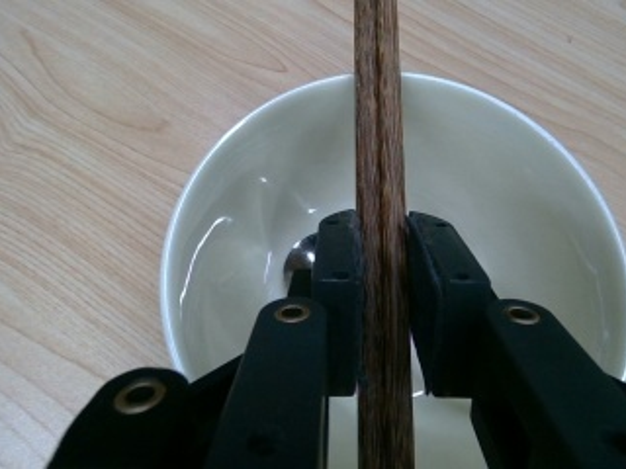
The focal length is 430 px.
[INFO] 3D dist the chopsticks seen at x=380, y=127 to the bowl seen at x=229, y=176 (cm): 4.8
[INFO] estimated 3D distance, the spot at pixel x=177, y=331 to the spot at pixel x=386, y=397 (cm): 5.0
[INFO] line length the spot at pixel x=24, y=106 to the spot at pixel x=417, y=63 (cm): 19.5
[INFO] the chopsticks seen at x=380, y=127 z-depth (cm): 10.4
